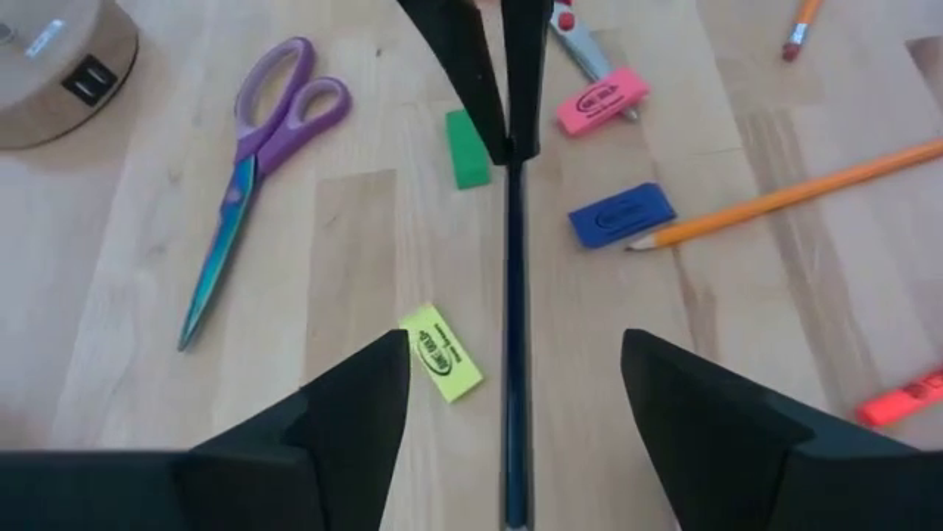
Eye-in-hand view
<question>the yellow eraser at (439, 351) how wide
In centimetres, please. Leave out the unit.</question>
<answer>2.0</answer>
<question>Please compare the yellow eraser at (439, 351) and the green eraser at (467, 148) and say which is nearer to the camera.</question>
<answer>yellow eraser</answer>
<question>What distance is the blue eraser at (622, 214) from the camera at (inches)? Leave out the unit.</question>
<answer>9.2</answer>
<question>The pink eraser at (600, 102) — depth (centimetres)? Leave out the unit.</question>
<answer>25.8</answer>
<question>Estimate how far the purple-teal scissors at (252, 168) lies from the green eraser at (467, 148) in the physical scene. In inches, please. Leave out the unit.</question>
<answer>5.1</answer>
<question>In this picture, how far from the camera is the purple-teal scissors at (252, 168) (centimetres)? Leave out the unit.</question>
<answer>28.1</answer>
